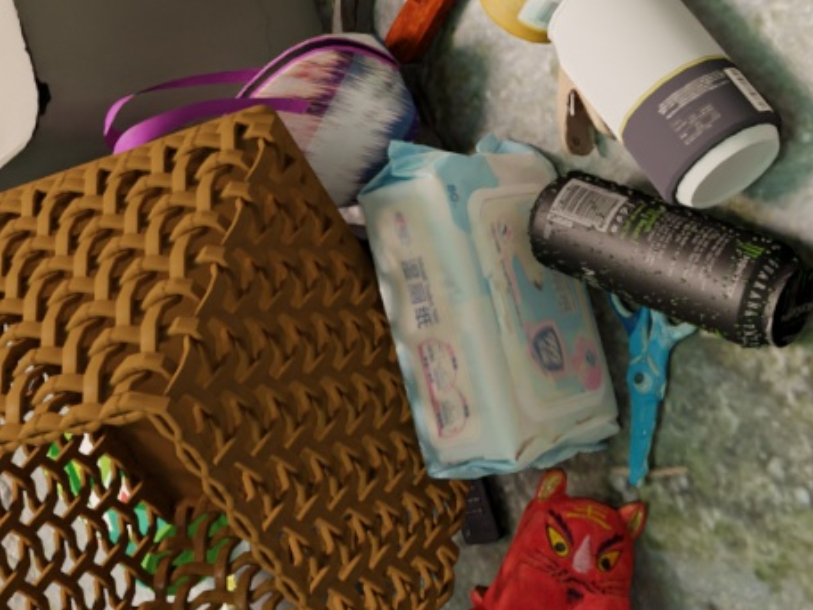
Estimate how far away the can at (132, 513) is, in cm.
119.9
